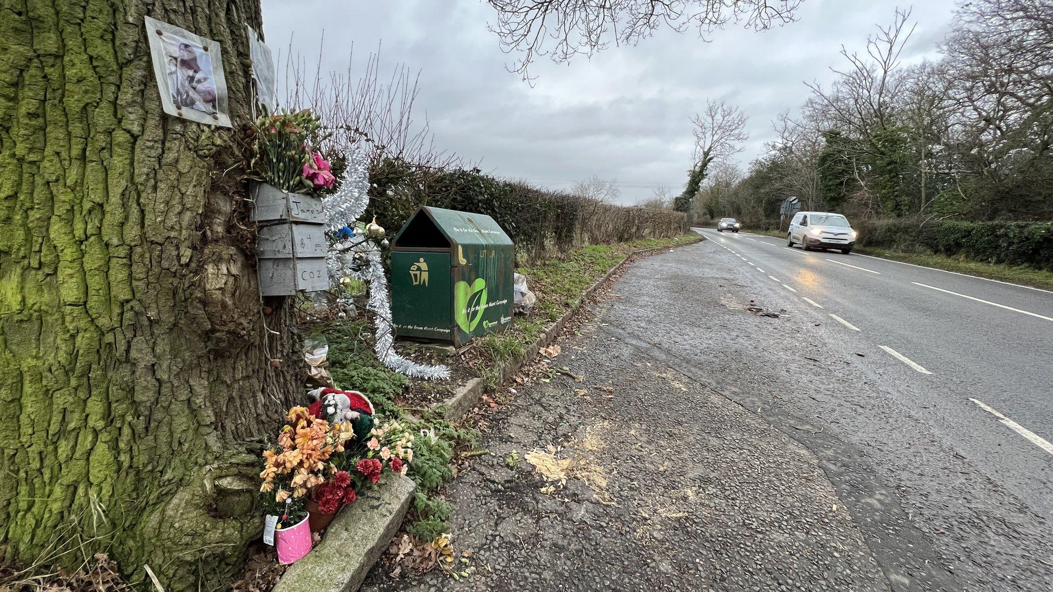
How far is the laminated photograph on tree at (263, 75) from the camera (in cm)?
186.2
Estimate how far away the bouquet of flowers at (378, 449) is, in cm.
198.9
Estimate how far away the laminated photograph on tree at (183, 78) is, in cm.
150.1
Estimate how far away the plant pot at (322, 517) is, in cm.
173.5
